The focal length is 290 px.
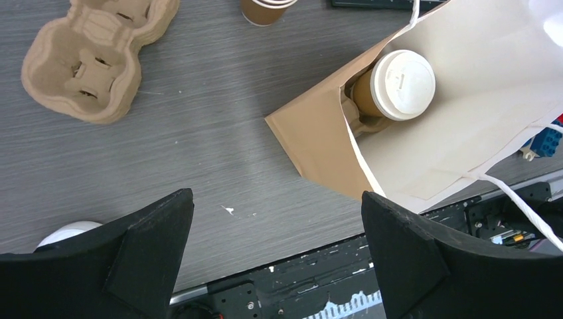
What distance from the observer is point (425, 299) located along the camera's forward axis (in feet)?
0.278

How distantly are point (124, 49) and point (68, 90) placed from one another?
3.64 inches

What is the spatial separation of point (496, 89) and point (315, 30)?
0.264 meters

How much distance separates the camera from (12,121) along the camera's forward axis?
1.219 ft

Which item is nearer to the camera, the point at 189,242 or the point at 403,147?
the point at 403,147

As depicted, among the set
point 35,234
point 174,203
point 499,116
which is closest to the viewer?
point 174,203

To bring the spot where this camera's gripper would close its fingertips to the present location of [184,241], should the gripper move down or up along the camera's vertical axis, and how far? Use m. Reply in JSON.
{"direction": "down", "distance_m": 0.021}

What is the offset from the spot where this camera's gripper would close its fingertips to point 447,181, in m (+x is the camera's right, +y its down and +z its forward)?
(0.140, -0.001, 0.088)

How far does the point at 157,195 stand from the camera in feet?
1.362

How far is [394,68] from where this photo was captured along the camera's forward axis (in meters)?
0.353

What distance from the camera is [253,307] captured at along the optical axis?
1.470 feet

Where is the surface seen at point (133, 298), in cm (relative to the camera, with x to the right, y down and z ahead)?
(-4.6, 4.3, 8.9)

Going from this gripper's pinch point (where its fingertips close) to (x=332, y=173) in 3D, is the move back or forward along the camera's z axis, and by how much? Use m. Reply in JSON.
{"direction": "forward", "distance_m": 0.149}

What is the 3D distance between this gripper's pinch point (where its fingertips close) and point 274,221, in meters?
0.316

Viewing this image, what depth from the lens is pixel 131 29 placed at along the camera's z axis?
0.335 metres

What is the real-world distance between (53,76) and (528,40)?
1.629 ft

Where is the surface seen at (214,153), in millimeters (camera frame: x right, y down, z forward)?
(-100, -11, 430)

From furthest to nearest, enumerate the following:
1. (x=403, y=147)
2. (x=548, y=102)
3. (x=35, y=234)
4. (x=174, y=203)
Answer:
(x=35, y=234) > (x=403, y=147) > (x=548, y=102) > (x=174, y=203)

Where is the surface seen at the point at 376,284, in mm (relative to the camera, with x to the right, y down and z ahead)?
(165, 214, 498)

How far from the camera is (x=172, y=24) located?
0.408 metres

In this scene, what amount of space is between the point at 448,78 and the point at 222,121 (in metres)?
0.311

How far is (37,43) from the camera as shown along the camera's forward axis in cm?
31.2

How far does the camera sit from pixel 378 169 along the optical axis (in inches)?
13.14

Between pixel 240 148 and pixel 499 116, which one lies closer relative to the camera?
pixel 499 116

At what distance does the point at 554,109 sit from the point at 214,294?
1.486 feet

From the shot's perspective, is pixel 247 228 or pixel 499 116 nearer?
pixel 499 116

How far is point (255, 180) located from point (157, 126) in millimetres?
163
